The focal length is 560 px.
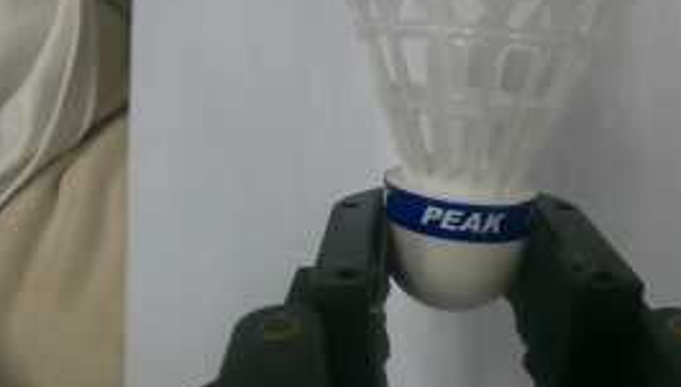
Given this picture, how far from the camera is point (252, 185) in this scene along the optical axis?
0.178 m

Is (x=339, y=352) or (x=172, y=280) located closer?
(x=339, y=352)

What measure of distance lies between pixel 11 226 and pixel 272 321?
21.1 centimetres

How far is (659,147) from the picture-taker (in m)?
0.166

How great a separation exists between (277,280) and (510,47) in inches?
5.11

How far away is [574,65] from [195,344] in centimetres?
14.9

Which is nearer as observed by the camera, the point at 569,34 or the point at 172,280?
the point at 569,34

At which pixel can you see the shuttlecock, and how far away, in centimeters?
(469, 96), 6.4 centimeters

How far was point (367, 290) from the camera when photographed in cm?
7.0

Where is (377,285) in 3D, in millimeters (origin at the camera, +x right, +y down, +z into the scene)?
(5, 13, 76)

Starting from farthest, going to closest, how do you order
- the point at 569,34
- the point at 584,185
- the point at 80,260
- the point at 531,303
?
the point at 80,260, the point at 584,185, the point at 531,303, the point at 569,34

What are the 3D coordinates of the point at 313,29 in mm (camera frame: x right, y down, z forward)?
(-8, -52, 178)

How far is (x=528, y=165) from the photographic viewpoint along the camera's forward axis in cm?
7.1

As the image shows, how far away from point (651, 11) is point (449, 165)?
14.0cm

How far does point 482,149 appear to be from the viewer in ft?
0.222

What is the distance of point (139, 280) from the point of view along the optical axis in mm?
180

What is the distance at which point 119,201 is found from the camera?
0.255 m

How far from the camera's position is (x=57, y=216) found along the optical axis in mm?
246
